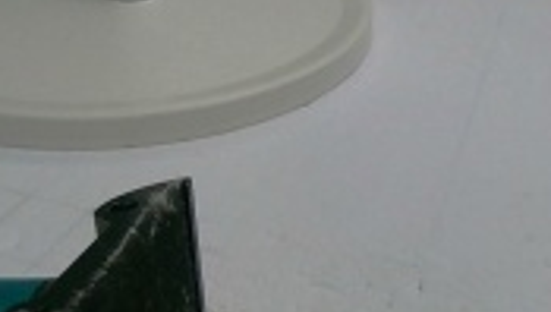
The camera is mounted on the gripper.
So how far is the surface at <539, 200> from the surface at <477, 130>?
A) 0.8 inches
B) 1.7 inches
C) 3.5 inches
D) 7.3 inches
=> B) 1.7 inches
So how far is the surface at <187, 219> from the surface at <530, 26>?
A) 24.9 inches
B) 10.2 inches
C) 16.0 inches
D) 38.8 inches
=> B) 10.2 inches
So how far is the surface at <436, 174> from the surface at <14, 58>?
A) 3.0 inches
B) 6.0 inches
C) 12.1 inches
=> B) 6.0 inches
